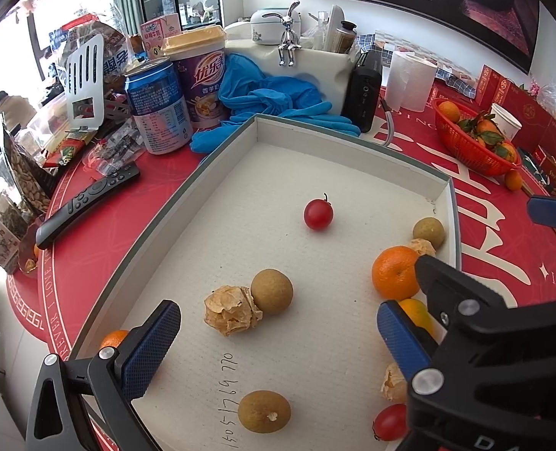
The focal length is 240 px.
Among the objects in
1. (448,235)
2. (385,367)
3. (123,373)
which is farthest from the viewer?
(448,235)

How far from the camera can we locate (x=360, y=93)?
224 millimetres

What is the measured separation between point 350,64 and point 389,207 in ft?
0.549

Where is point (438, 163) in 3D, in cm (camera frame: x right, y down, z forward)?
(20.2, -8.1, 23.8)

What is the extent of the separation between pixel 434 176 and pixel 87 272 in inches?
12.82

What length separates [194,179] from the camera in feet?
0.550

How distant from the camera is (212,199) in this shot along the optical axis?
19.4 cm

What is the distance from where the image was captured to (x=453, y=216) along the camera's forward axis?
0.148 m

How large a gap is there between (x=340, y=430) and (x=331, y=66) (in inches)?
12.43

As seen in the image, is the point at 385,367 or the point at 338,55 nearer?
the point at 385,367

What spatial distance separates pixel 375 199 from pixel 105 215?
0.867 feet

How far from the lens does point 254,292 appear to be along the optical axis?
0.124 m

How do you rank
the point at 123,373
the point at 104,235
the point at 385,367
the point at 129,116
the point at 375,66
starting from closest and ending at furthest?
1. the point at 123,373
2. the point at 385,367
3. the point at 104,235
4. the point at 375,66
5. the point at 129,116

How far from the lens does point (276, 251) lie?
0.164m

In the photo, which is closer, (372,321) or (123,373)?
(123,373)

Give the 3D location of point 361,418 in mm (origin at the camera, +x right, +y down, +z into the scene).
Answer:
(50, 112, 96)

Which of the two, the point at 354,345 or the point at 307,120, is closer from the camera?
the point at 354,345

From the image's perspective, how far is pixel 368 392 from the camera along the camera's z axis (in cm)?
10.6

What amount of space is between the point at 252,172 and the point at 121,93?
0.351m

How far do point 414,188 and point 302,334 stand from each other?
0.547ft

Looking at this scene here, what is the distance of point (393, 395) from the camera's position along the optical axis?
91mm

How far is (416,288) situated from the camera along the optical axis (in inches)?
4.71

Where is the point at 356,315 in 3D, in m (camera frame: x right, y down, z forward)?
(0.050, 0.057, 0.135)
